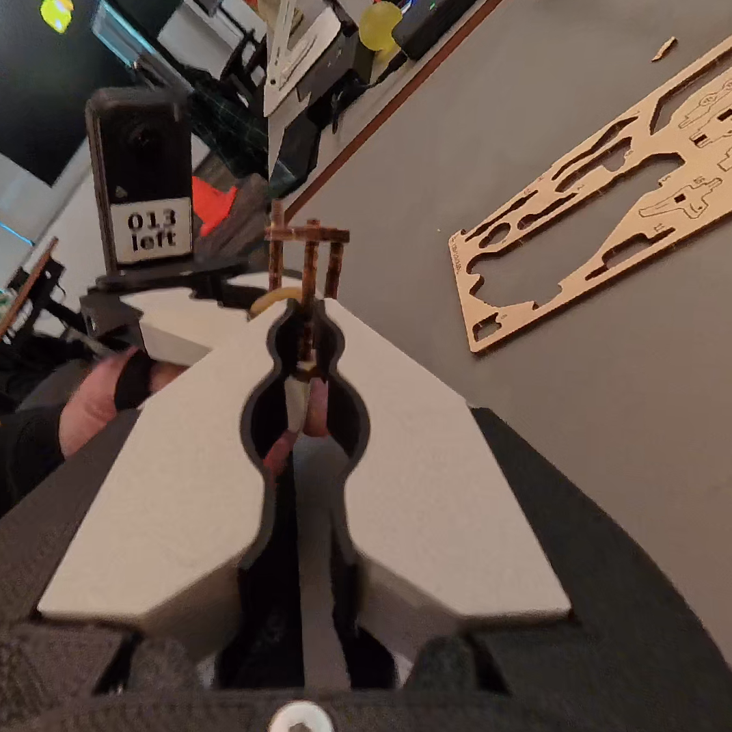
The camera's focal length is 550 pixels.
In this photo, does pixel (462, 288) lie less than 200 millimeters from the point the shot was taken from? Return JSON.
=> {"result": false}
Please tell me the depth of pixel (90, 572) as seen from the camera. Answer in millimeters. Return JSON.
=> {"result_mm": 65}
depth of pixel (669, 372) relative to pixel (186, 478), how much more
Answer in millimeters. Return JSON.
=> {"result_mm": 111}
Tell me the distance between the camera and pixel (490, 124). Answer in millimeters. Return JSON.
=> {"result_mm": 352}
Measure the straight-line distance from pixel (186, 478) to pixel (490, 124). Answer in millimeters. Return JSON.
=> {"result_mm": 336}
